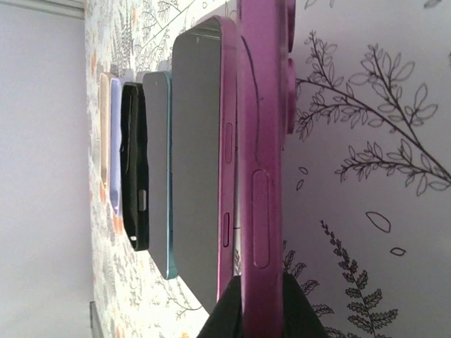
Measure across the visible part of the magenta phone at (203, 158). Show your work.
True span: about 14.4 cm
Endpoints: (203, 21), (203, 306)
Apparent span = 306 - 21 = 285 px
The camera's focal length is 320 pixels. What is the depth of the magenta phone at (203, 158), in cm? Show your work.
Depth = focal length * true span / apparent span = 320 * 14.4 / 285 = 16.2 cm
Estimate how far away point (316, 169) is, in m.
0.106
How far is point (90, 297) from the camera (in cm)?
85.8
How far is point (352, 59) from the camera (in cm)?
9.1
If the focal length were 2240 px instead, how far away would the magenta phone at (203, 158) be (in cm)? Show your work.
Depth = focal length * true span / apparent span = 2240 * 14.4 / 285 = 113.2 cm
